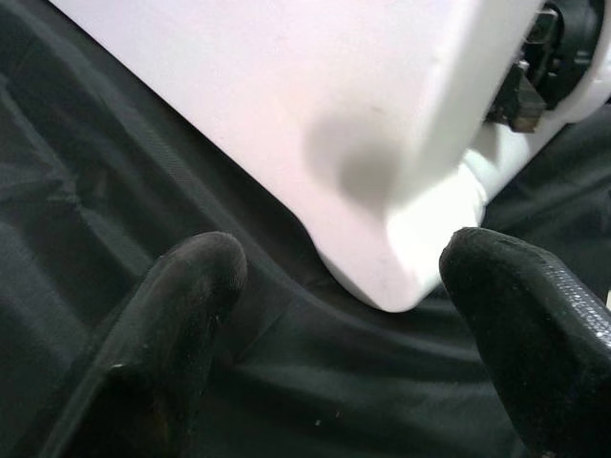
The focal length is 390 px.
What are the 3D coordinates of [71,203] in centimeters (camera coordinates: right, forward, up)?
(-11.2, 18.1, 1.0)

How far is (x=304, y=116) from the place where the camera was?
134 mm

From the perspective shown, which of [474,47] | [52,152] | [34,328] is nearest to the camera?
[474,47]

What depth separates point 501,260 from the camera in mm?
76

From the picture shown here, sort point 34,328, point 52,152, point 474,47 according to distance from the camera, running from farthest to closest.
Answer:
point 52,152
point 34,328
point 474,47

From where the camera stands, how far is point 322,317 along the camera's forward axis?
0.535 ft

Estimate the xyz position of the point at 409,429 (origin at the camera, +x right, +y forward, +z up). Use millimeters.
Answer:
(37, 143, -76)

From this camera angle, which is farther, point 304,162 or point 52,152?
point 52,152

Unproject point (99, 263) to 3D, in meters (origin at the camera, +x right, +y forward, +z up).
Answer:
(-0.090, 0.165, -0.017)

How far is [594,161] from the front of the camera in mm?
220

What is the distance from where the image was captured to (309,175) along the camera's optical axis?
15.0 centimetres

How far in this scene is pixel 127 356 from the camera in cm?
5.7

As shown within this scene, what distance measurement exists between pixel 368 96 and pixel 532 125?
0.295 ft

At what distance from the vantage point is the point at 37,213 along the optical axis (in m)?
0.176

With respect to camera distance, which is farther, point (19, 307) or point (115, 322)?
point (19, 307)

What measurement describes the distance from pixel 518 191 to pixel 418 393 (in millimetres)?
125

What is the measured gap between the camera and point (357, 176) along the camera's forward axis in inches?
5.39

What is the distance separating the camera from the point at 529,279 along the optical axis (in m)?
0.068

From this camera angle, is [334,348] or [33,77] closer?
[334,348]

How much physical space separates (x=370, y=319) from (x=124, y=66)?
183mm

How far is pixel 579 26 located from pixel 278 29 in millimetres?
121

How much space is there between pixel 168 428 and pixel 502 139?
0.597ft

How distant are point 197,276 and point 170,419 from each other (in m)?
0.025
